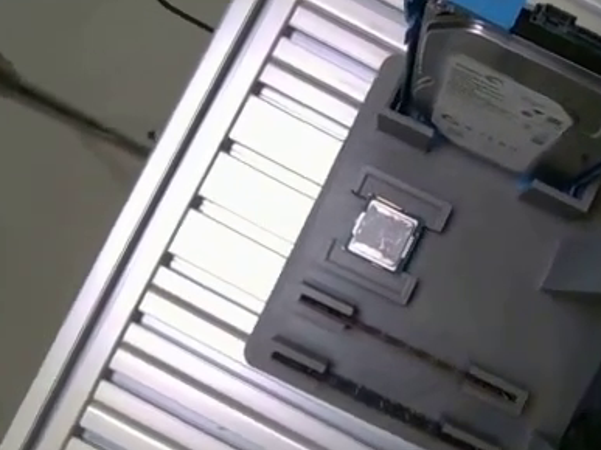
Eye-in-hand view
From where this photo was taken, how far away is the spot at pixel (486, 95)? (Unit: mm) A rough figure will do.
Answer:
Around 270 mm.
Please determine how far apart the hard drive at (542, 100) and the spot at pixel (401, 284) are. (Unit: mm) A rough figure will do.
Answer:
Looks like 142 mm.
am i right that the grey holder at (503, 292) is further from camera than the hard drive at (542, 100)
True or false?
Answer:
true
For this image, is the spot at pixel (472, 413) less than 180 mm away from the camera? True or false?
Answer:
false
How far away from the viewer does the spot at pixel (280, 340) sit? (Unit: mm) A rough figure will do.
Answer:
Its depth is about 363 mm.
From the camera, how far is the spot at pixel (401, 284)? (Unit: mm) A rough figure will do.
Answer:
Approximately 350 mm.
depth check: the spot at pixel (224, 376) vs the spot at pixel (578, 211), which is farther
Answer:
The spot at pixel (224, 376) is the more distant one.
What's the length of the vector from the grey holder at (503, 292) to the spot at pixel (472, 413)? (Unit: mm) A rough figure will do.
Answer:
The distance is about 74 mm.
